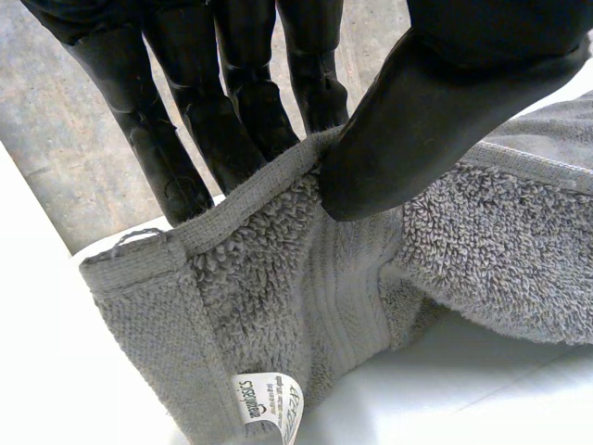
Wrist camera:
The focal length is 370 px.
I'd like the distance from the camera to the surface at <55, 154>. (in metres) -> The image puts the surface at <55, 154> at a depth of 0.561 metres.
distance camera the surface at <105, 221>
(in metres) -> The surface at <105, 221> lies at roughly 0.613 metres from the camera.
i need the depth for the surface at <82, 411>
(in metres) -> Relative to the camera, the surface at <82, 411> sits at a depth of 0.257 metres.
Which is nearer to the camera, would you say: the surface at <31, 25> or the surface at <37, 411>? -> In this photo, of the surface at <31, 25> and the surface at <37, 411>, the one closer to the camera is the surface at <37, 411>.
